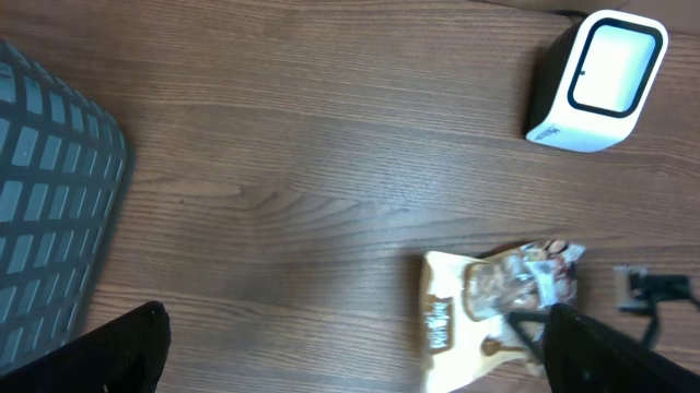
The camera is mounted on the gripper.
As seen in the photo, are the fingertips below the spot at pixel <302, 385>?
No.

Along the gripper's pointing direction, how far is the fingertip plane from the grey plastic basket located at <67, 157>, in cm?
18.5 centimetres more.

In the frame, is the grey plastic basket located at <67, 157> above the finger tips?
Yes.

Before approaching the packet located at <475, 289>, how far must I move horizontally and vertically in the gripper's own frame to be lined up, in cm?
The gripper should go 13.8 centimetres right and 19.5 centimetres down.

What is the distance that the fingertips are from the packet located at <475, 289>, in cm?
Estimated at 33.9 centimetres.

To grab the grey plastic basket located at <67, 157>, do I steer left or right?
left

